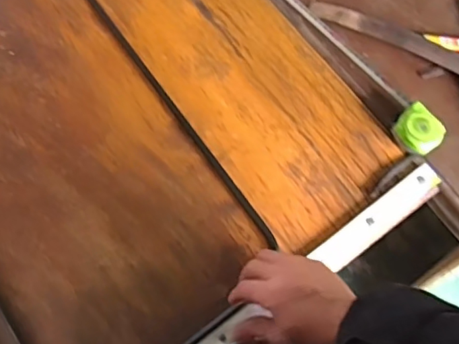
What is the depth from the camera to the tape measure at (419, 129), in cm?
70.0
